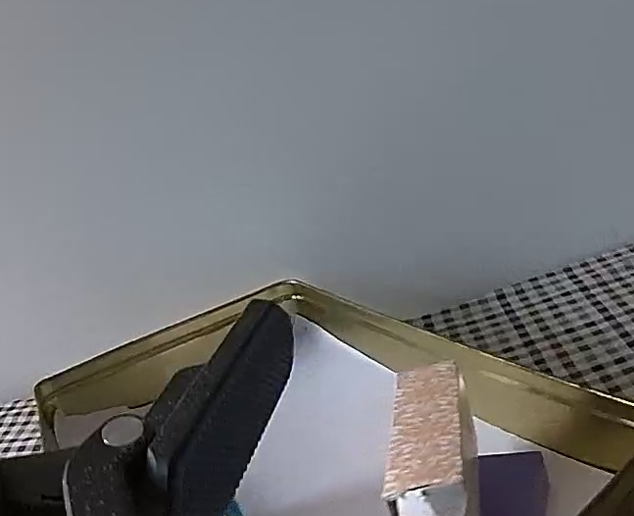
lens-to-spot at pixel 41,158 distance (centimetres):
37.9
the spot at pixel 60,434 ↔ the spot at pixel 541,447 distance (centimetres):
24.6
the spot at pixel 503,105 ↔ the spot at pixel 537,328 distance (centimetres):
15.2
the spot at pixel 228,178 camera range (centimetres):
39.2
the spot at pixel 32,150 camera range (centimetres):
37.6
